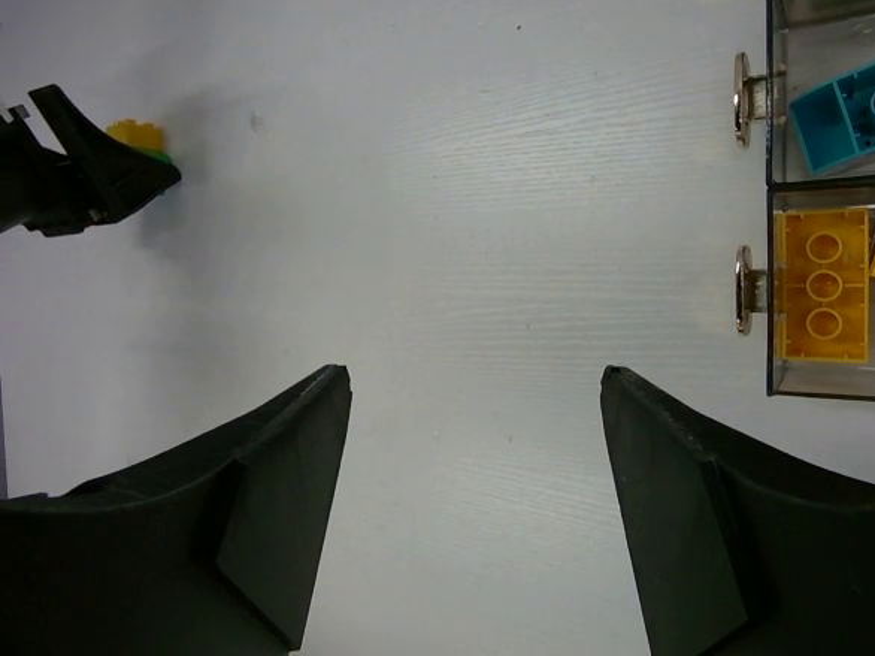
Along the gripper's pointing direction, how far is the fingertip plane from the containers at (769,87), in millimetres? Use a full sentence.
Answer: The remaining forward travel before the fingers are even with the containers at (769,87) is 118 millimetres.
does the teal brick at (874,106) fall within 90 millimetres of gripper tips
Answer: No
Does the extended centerline of the gripper come within 44 millimetres of the containers at (769,87)?
Answer: No
